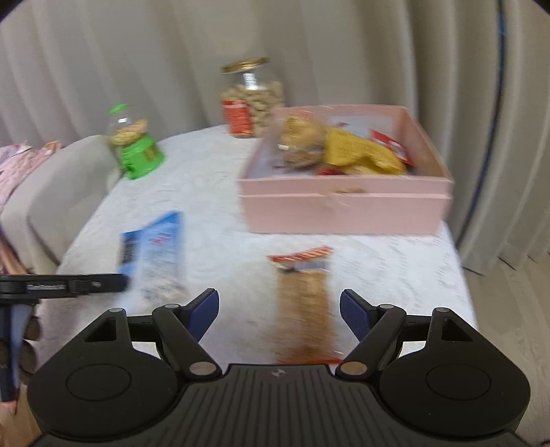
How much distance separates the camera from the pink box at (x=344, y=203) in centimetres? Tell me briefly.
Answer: Roughly 22.2 cm from the viewpoint.
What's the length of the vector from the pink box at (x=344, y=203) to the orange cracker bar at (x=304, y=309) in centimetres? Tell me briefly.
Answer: ~9.8 cm
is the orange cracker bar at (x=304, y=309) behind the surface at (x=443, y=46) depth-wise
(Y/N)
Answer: N
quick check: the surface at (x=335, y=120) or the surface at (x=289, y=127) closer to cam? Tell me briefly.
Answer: Closer: the surface at (x=289, y=127)
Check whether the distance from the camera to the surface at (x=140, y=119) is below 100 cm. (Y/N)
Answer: Y
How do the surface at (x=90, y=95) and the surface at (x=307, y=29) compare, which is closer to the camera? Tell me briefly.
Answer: Looks like the surface at (x=307, y=29).
